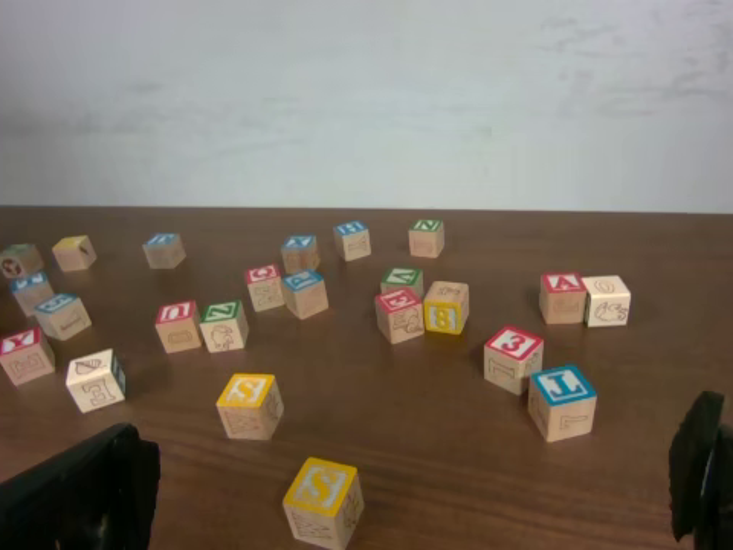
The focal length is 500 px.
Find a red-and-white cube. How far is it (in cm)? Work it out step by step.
Location: (513, 349)
Edges: (498, 385), (525, 332)
Size in the image = √((525 - 498)² + (385 - 332)²) = 59 px
Physical size ≈ 4.1 cm
Distance = focal length · physical size / size in the image = 500 · 4.1 / 59 = 34.7 cm
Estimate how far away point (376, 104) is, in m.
0.594
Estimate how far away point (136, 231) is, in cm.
67.4
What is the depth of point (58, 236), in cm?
69.1
